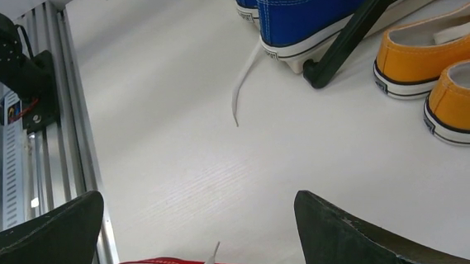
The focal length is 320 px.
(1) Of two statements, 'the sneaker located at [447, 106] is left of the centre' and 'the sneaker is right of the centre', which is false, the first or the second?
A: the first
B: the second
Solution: A
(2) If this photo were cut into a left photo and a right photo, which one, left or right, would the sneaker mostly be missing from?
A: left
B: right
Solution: A
